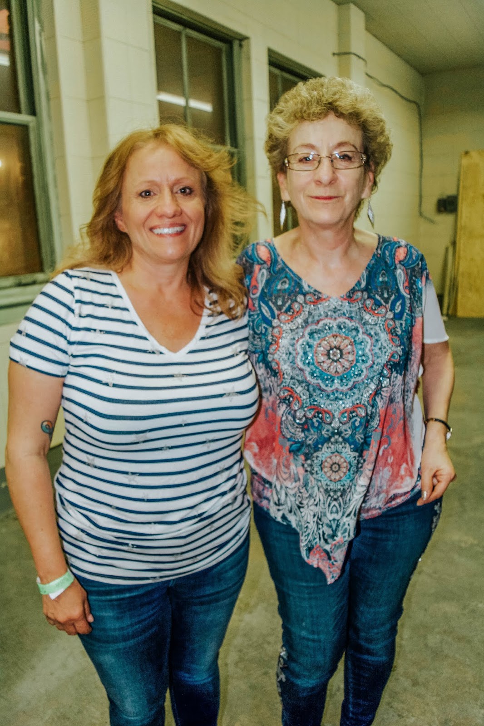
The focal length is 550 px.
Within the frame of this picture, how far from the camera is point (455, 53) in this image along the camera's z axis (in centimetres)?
761

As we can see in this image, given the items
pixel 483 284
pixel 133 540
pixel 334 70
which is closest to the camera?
pixel 133 540

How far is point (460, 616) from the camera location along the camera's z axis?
2.01 m

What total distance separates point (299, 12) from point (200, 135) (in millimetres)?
4439

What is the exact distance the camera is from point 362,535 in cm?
124

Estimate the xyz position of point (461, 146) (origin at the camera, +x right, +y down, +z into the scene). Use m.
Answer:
(3.33, -3.29, 8.42)

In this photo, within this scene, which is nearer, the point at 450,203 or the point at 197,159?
the point at 197,159

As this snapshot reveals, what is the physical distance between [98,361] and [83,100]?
8.14 ft

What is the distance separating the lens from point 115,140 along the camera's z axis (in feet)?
9.83

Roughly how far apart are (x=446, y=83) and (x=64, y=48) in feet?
24.2

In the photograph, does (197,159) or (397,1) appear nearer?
(197,159)

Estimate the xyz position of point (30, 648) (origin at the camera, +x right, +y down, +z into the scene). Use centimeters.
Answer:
(-73, 98, 190)

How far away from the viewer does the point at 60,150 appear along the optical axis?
2.91 meters

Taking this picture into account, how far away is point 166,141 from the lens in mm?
1135

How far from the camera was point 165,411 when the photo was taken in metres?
1.01

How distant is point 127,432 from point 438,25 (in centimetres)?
734

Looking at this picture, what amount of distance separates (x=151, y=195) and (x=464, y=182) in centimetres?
810

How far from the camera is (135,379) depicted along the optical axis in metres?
1.00

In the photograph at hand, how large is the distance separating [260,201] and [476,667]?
344 cm

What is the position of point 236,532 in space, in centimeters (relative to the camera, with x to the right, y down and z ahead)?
(-1, 37, 120)

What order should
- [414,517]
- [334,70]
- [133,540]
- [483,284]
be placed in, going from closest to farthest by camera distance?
1. [133,540]
2. [414,517]
3. [334,70]
4. [483,284]

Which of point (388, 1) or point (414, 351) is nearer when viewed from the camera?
point (414, 351)

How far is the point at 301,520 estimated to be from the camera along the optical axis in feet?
3.88
